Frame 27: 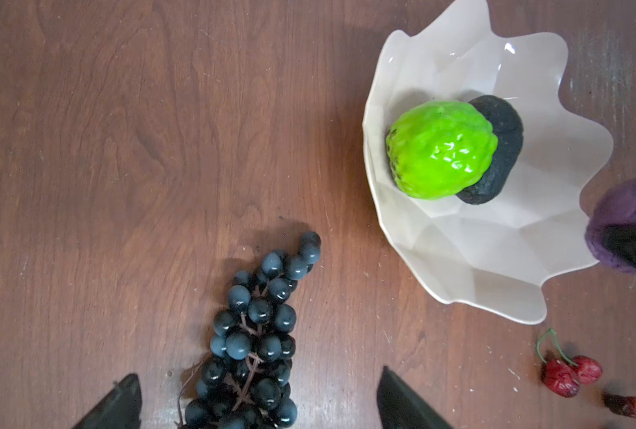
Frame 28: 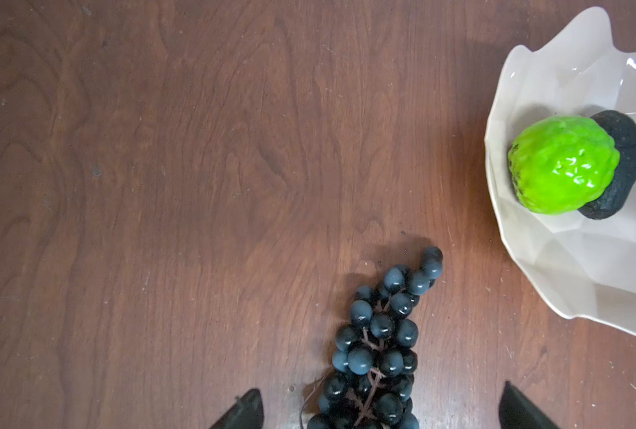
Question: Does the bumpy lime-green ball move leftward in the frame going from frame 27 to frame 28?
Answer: no

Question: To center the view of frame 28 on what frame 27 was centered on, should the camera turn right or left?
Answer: right

